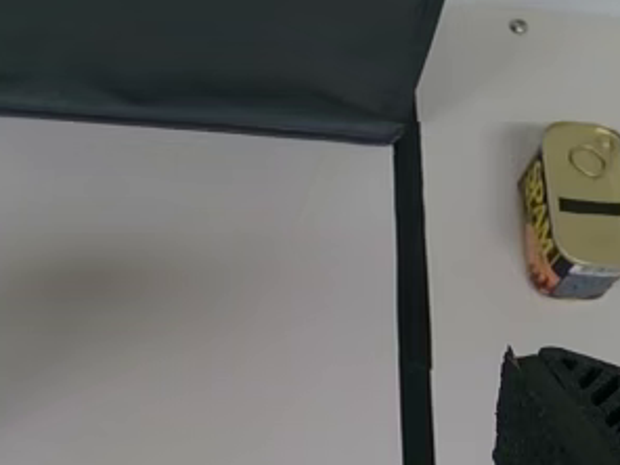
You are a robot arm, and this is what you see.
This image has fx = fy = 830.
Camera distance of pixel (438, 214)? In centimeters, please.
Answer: 52.7
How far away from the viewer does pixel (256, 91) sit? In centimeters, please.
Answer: 51.6
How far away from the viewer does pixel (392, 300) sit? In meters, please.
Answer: 0.491
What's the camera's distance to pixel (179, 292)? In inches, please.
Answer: 18.8
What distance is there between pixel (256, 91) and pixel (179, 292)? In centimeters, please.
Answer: 13.4
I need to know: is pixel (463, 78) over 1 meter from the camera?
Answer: No
